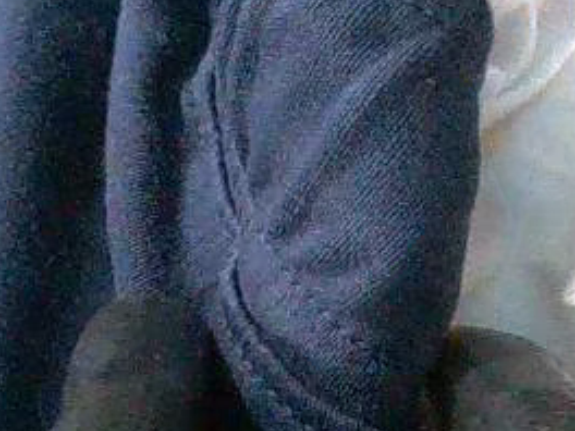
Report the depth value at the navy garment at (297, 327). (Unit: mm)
83 mm.
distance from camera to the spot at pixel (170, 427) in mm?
70 mm.
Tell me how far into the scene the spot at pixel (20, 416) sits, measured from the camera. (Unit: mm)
106 mm.
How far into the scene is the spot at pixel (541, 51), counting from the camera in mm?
129 mm.
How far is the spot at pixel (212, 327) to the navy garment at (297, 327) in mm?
12 mm.
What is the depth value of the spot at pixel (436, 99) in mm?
90 mm.
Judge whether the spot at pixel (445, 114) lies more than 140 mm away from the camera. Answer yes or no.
No.
